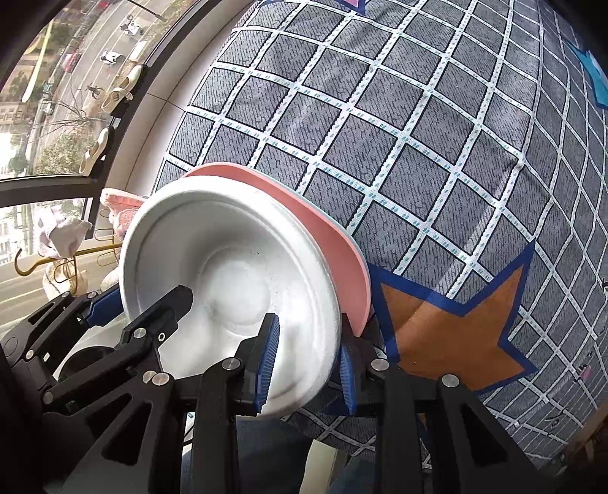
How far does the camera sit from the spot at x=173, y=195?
The spot at x=173, y=195 has a depth from the camera of 9 centimetres.
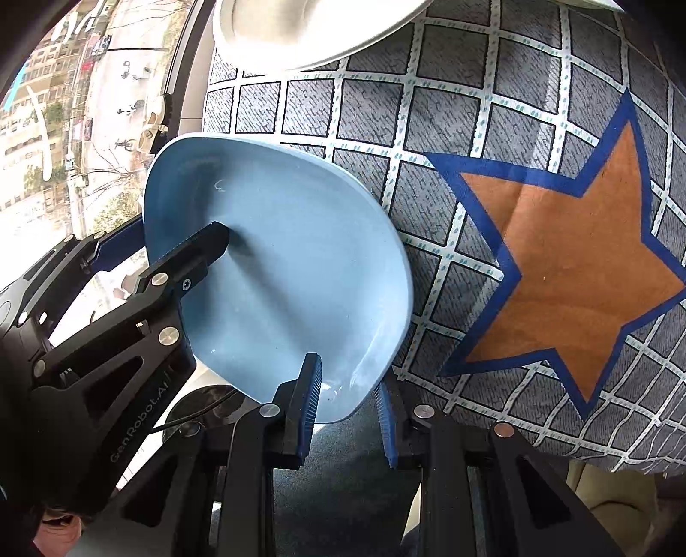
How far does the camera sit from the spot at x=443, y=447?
The spot at x=443, y=447 has a depth from the camera of 6 centimetres.
